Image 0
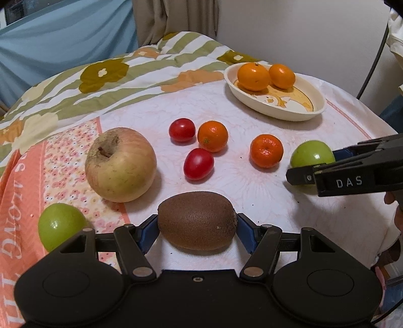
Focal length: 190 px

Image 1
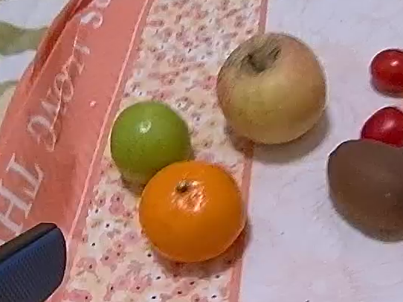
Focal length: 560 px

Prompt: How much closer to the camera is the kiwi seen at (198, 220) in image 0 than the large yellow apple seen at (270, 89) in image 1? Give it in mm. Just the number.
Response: 207

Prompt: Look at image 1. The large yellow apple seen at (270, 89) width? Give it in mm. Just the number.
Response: 69

